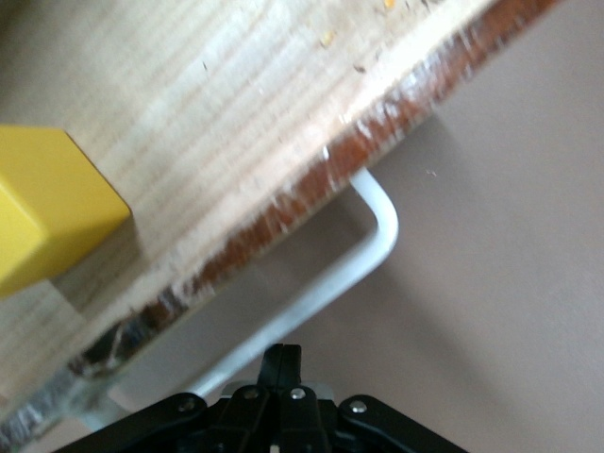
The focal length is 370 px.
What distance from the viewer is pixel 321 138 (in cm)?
15.0

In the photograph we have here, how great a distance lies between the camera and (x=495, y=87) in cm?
24.5

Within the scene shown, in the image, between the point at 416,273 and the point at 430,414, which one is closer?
the point at 416,273

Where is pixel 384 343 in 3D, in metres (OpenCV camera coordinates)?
(0.064, 0.091, 0.295)

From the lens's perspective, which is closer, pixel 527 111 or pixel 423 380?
pixel 527 111

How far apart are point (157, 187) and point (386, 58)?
0.374ft

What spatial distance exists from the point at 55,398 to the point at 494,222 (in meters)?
0.269

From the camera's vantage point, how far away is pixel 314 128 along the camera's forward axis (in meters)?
0.151

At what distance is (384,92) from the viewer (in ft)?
0.289

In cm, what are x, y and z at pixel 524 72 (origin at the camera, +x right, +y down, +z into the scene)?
(14.6, -10.5, 24.1)

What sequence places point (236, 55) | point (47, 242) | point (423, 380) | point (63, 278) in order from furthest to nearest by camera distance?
1. point (423, 380)
2. point (63, 278)
3. point (236, 55)
4. point (47, 242)

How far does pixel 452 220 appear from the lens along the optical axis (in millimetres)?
267

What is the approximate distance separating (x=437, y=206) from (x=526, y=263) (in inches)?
3.05

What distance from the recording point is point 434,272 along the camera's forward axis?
0.277 m

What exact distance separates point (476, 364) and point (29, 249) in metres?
0.299

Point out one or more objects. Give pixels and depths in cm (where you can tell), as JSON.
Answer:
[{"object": "white handle", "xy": [376, 251]}, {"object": "yellow block", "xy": [48, 213], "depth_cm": 13.3}]

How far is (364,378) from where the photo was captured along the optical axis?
0.304 metres

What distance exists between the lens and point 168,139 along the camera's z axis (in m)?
0.164
